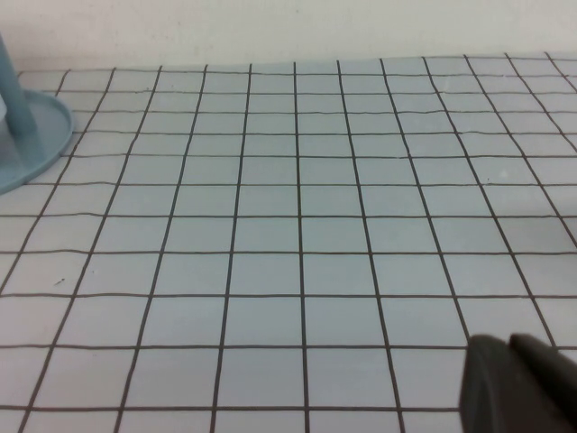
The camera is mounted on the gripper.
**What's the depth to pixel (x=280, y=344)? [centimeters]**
30.7 cm or so.

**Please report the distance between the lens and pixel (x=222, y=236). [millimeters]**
Approximately 371 mm.

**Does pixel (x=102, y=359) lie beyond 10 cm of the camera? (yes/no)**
Yes.

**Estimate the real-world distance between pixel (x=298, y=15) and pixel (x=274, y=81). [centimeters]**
Somewhere around 6.7 cm.

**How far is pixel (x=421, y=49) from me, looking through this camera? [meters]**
Approximately 0.571 m.

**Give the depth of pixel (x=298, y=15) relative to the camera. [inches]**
21.0 in or so.

